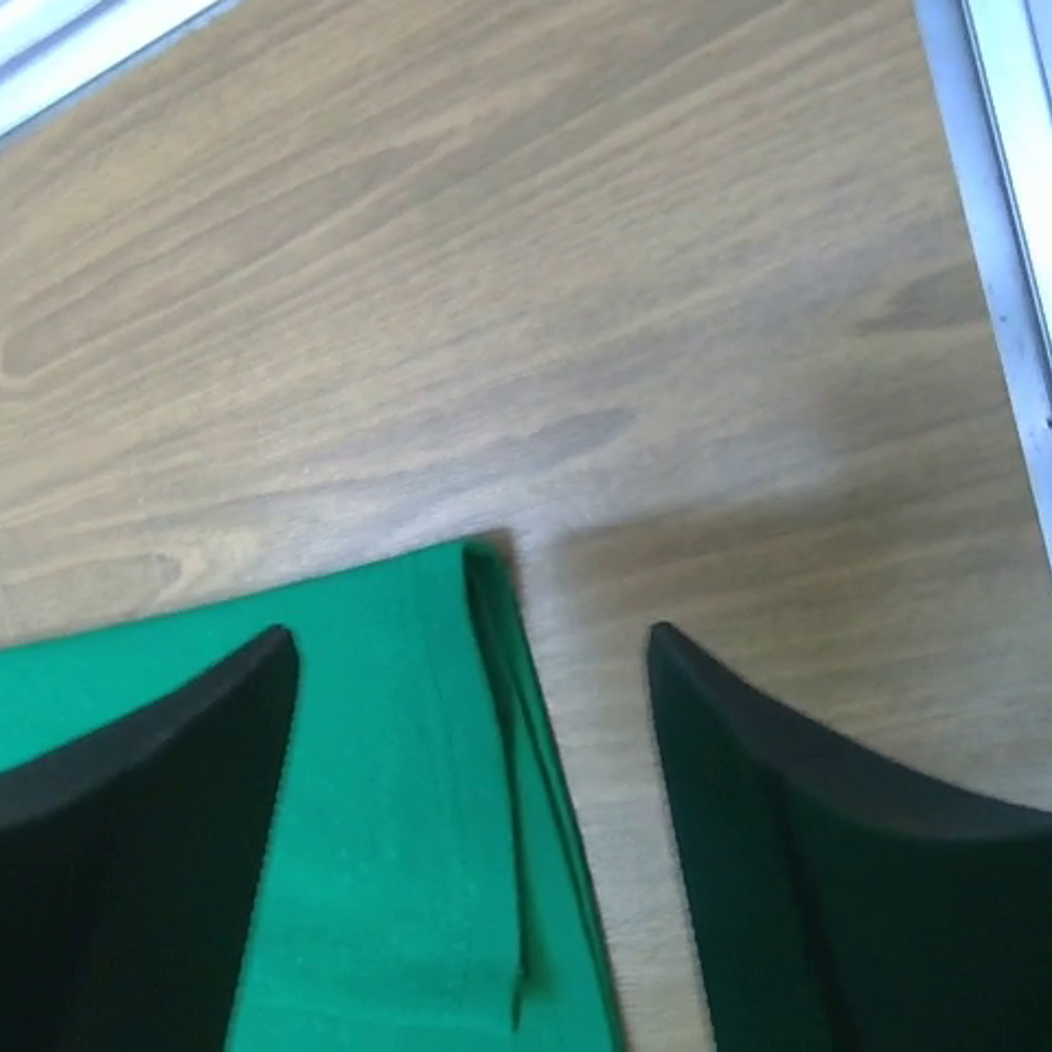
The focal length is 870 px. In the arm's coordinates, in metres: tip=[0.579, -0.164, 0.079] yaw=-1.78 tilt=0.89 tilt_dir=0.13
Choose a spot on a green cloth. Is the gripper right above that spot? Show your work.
Green cloth: at (424, 919)
Spot straight below the gripper: (569, 604)
Gap right in the image ~ -0.039 m
Gap up in the image ~ -0.082 m
Image right, in the arm's axes = (cos(yaw), sin(yaw)) = (cos(-1.78), sin(-1.78)) = (-0.208, -0.978)
Image up, in the arm's axes = (-sin(yaw), cos(yaw)) = (0.978, -0.208)
Move = gap right * image right + gap up * image up = -0.039 * (-0.208, -0.978) + (-0.082) * (0.978, -0.208) = (-0.072, 0.055) m
New position = tip + move = (0.579, -0.164) + (-0.072, 0.055) = (0.507, -0.109) m
Distance to move = sqrt((-0.072)**2 + 0.055**2) = 0.091 m
Lined up (within 0.02 m)? 0.091 >= 0.02, so no
